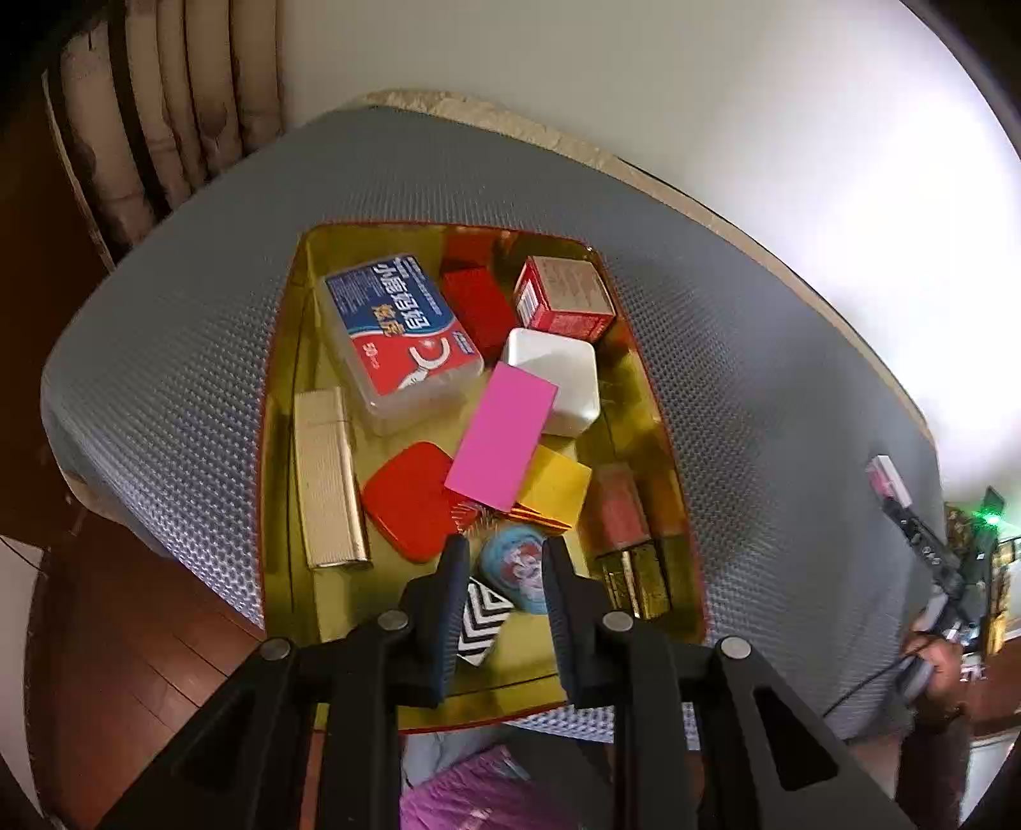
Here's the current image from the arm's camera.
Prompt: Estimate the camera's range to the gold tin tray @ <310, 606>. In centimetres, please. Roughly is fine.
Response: 15 cm

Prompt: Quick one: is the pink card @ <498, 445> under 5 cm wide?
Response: yes

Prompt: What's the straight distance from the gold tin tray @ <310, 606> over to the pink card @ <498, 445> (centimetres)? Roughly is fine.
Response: 11 cm

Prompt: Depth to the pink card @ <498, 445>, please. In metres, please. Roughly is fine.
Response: 0.16 m

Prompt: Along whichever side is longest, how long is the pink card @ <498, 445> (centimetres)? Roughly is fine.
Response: 6 cm

